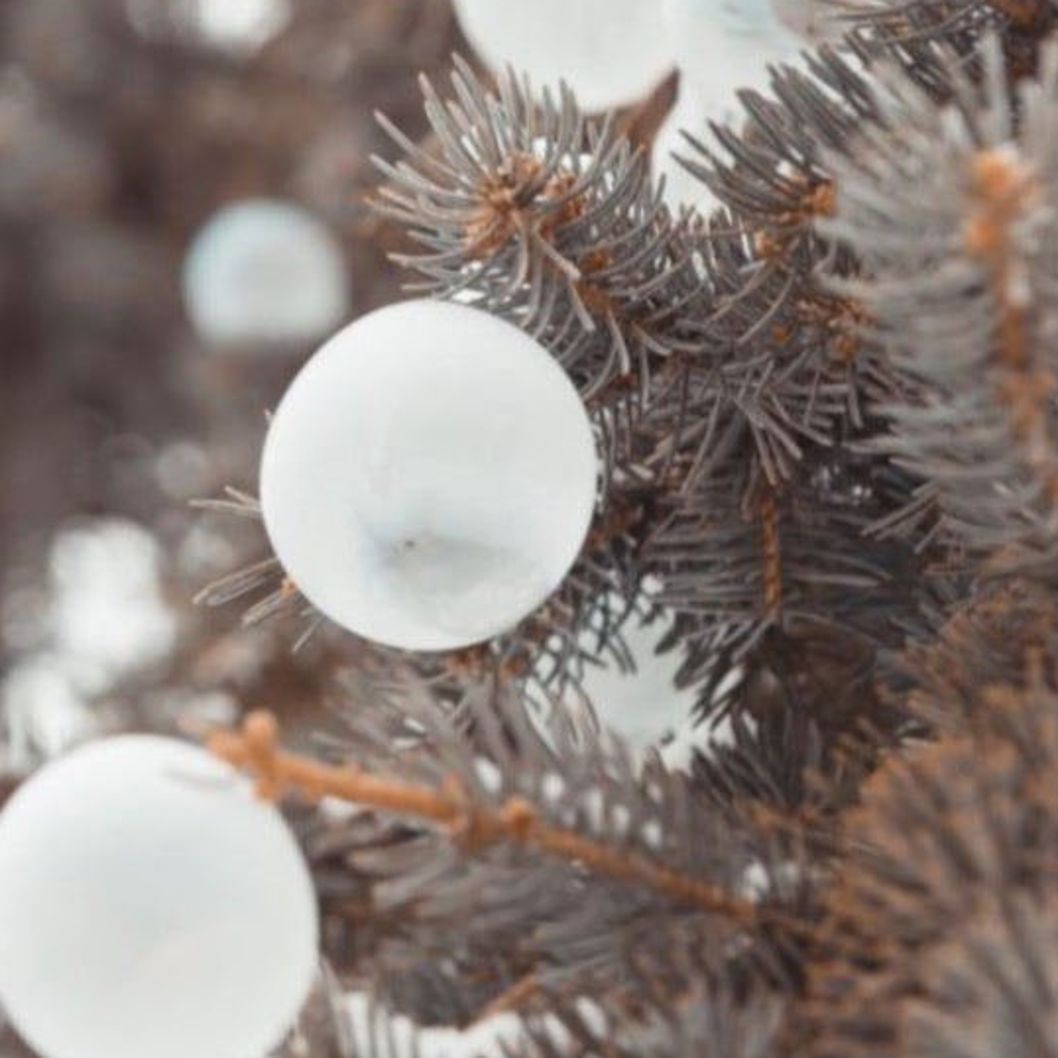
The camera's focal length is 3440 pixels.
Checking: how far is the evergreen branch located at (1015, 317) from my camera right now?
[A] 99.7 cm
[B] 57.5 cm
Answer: [B] 57.5 cm
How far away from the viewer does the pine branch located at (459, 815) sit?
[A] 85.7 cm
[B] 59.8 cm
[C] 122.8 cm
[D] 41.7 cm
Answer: [B] 59.8 cm
